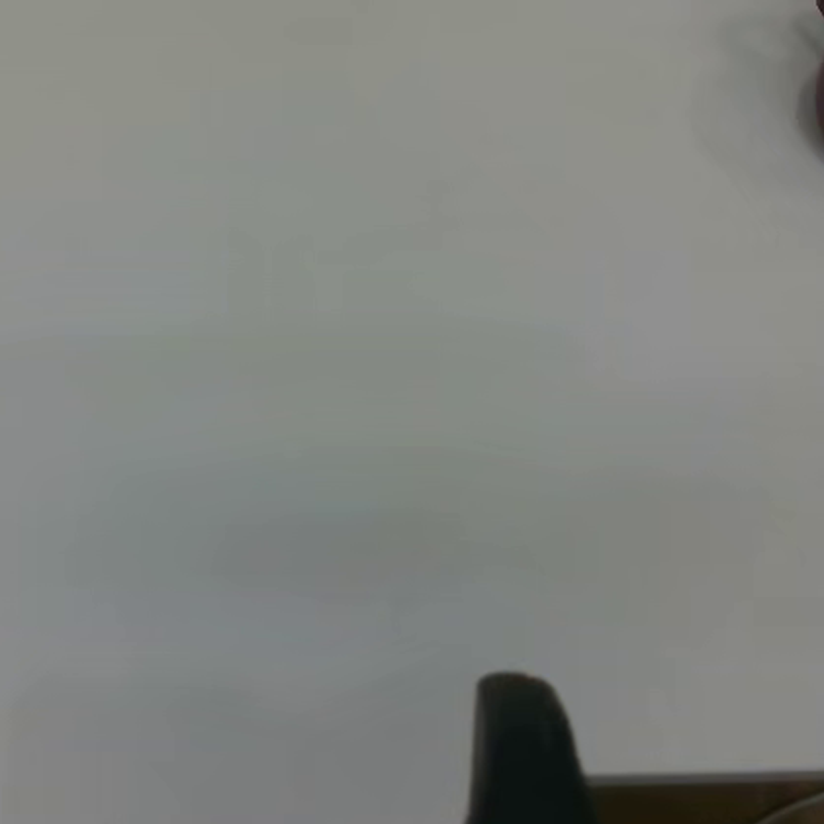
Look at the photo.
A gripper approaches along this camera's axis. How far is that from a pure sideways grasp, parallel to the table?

around 63 deg

